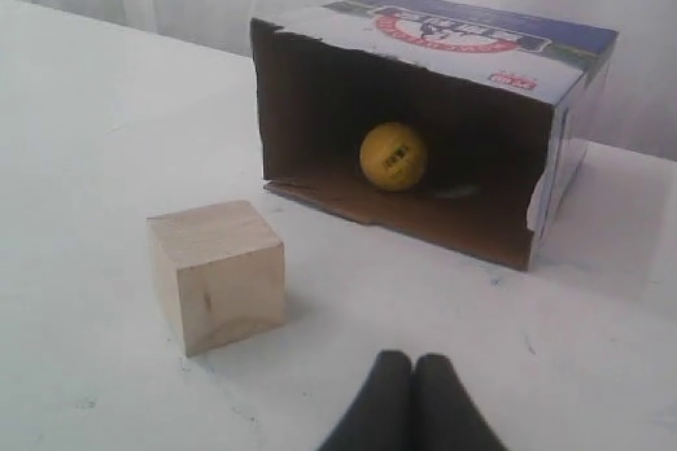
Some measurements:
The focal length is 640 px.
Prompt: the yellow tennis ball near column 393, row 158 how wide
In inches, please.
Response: 2.2 in, roughly.

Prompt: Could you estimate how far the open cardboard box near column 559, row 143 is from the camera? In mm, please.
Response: The depth is 444 mm.

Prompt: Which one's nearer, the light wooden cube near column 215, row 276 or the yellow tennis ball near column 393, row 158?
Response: That's the light wooden cube.

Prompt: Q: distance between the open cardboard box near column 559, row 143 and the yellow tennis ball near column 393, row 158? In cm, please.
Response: I'd say 14.1 cm.

